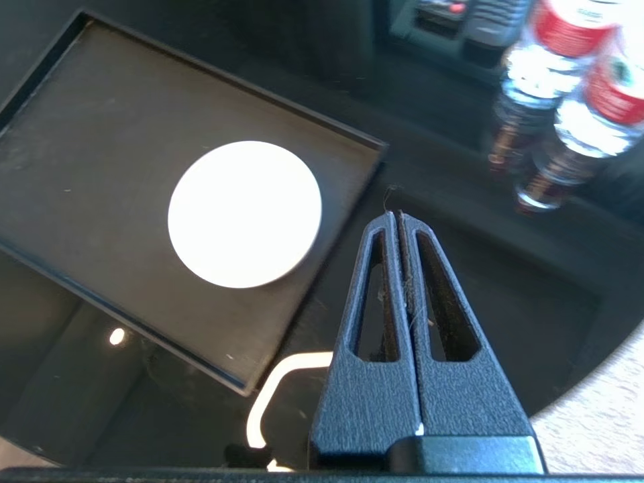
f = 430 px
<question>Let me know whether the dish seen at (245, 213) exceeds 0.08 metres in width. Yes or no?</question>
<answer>yes</answer>
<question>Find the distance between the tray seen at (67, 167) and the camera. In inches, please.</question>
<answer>16.3 inches</answer>
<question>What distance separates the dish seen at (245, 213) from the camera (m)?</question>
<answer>0.369 metres</answer>
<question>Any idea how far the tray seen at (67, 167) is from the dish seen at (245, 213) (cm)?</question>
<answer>19.7 centimetres</answer>
